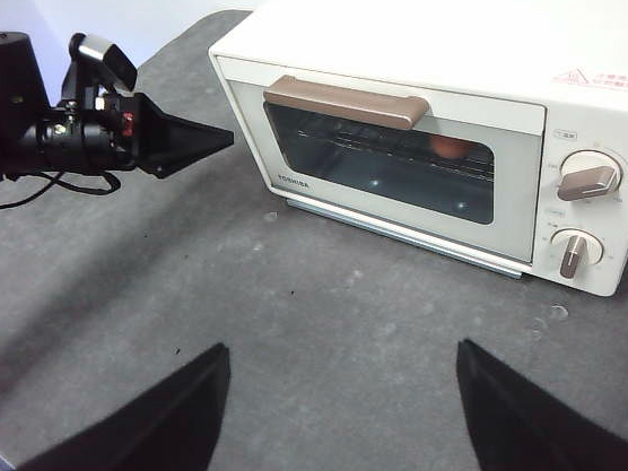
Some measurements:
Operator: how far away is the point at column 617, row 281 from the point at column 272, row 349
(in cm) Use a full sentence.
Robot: Measured point to point, the point at column 272, row 349 and the point at column 617, row 281 are 29.0 cm apart.
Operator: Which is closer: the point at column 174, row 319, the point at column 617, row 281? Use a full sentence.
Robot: Of the point at column 174, row 319 and the point at column 617, row 281, nearest the camera position is the point at column 617, row 281.
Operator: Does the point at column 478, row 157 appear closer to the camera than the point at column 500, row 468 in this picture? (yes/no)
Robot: no
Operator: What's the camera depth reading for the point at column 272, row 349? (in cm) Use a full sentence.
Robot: The distance between the lens and the point at column 272, row 349 is 46.6 cm.
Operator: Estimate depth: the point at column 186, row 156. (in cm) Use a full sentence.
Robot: From where the picture was taken, the point at column 186, row 156 is about 49.5 cm away.
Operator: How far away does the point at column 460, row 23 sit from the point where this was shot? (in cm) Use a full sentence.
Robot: The point at column 460, row 23 is at a depth of 37.7 cm.
